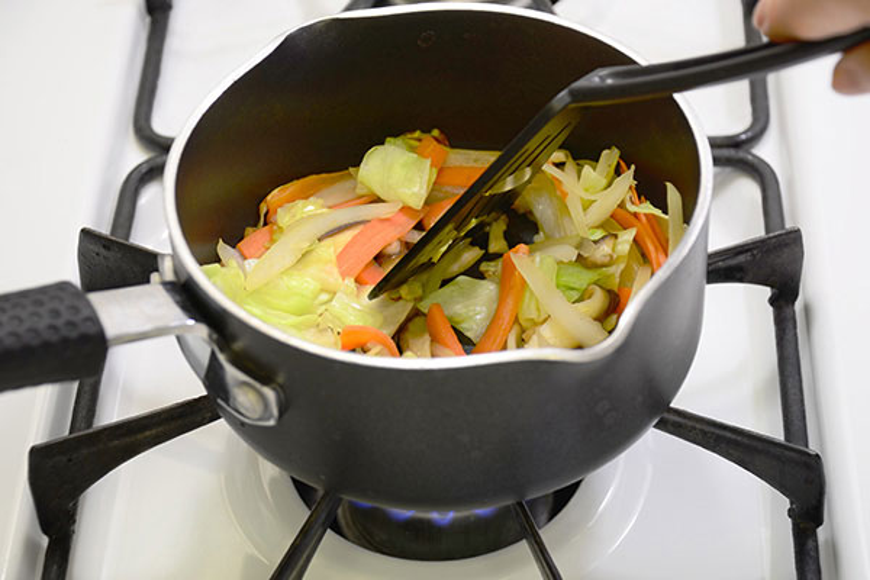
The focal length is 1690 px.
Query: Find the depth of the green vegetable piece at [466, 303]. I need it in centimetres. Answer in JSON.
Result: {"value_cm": 61.4}
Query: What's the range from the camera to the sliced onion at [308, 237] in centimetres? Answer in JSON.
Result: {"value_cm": 62.4}
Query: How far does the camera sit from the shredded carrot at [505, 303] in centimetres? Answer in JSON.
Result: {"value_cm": 60.1}
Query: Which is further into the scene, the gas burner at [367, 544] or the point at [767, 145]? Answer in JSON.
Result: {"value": "point at [767, 145]"}
